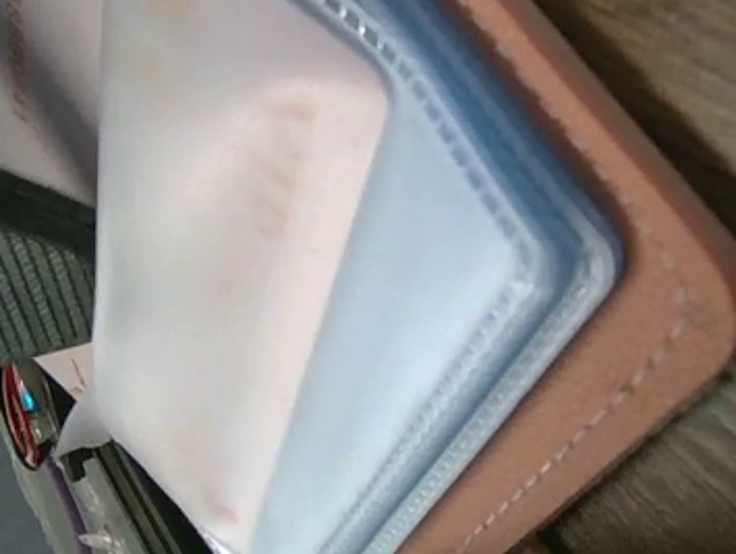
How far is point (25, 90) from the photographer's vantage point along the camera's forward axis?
109 mm

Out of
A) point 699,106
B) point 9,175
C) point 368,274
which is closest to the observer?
point 699,106

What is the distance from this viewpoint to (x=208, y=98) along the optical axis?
0.268 ft

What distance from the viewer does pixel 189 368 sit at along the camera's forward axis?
0.343ft

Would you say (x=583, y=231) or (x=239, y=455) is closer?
(x=583, y=231)

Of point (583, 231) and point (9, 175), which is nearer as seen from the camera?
point (583, 231)

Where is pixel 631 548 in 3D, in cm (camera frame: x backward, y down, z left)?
(-6.6, 2.3, -2.2)

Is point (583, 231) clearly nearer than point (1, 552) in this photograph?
Yes

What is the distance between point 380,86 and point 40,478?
0.645 metres

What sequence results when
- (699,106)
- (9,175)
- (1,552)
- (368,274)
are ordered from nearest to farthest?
(699,106)
(368,274)
(9,175)
(1,552)

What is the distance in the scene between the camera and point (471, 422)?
6.7 centimetres

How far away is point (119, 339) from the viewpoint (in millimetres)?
115

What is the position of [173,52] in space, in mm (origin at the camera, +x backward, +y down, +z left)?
(-83, -22, 19)

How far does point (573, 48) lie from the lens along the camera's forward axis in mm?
57

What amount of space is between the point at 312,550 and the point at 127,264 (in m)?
0.043

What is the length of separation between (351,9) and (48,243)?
0.157 ft

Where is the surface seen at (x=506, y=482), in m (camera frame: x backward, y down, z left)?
(-0.069, 0.018, -0.012)

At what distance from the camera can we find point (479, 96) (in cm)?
5.7

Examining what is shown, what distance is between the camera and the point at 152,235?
0.099 meters

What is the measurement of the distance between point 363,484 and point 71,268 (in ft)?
0.139

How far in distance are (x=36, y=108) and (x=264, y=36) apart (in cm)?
5.1

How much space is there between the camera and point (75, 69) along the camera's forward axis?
0.324ft

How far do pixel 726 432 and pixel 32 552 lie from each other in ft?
13.207
